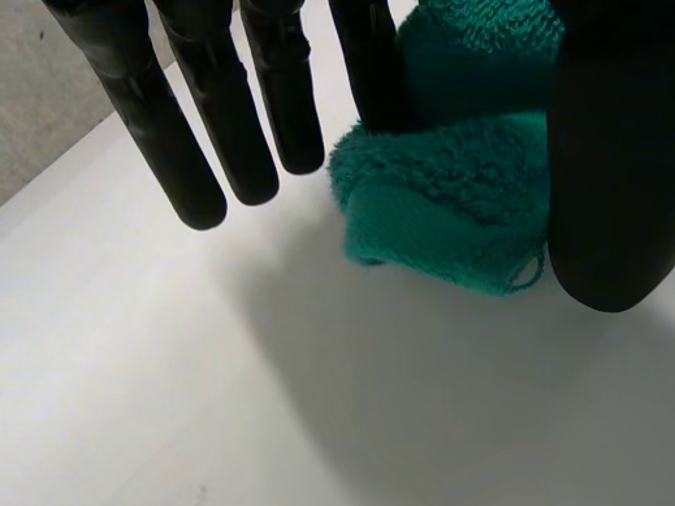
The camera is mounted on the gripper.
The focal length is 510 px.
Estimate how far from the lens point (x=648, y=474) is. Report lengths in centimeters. 18.9
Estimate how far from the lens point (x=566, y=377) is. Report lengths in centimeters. 22.1
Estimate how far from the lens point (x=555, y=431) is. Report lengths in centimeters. 21.0
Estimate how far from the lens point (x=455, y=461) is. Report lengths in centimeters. 21.9
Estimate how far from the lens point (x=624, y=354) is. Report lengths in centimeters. 21.7
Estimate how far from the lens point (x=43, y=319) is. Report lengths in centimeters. 38.3
